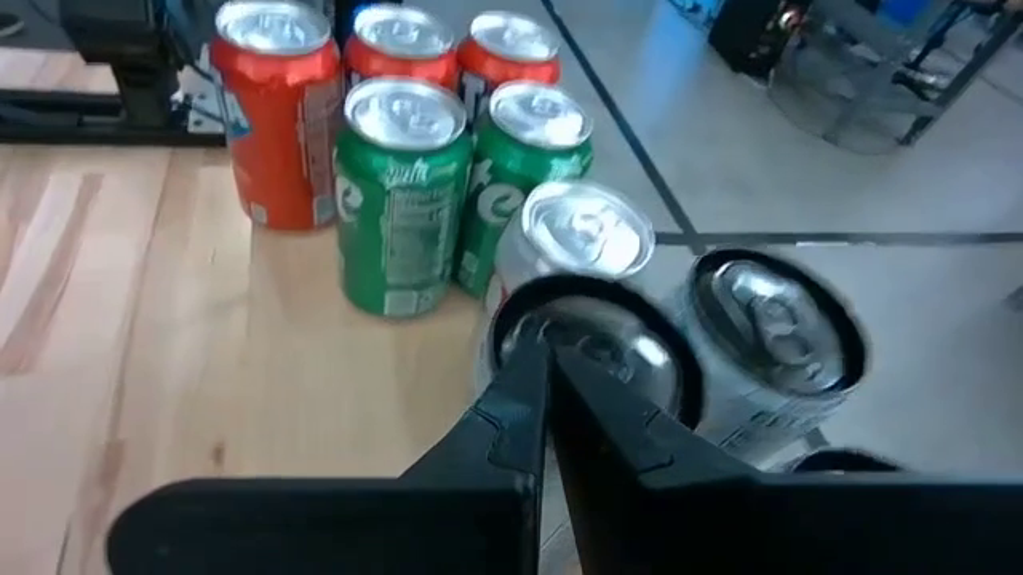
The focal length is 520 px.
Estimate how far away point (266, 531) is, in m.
0.036
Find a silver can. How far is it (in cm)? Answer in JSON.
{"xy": [769, 328], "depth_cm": 14.2}
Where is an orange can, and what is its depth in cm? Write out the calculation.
Location: (400, 45)
Endpoints: (346, 47), (453, 47)
Size in pixels = 453 − 346 = 107 px
True size ≈ 5.7 cm
Distance from the camera = focal length × true size ÷ size in pixels = 520 × 5.7 ÷ 107 = 27.7 cm
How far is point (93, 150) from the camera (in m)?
0.543
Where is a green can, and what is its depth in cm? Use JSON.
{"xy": [403, 152], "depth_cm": 22.0}
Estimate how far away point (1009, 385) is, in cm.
179.9
